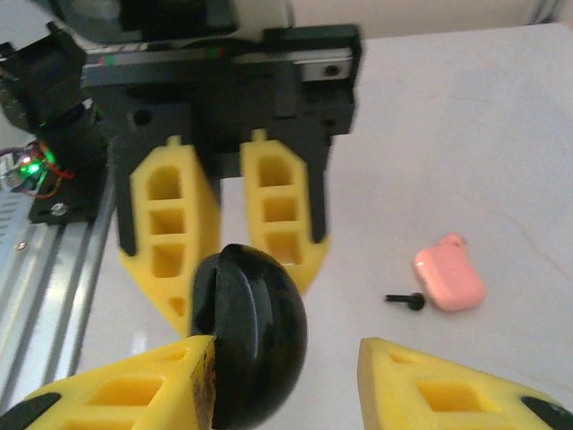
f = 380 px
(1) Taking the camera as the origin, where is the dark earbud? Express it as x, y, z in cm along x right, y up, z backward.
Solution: 10.2, -6.6, -31.2
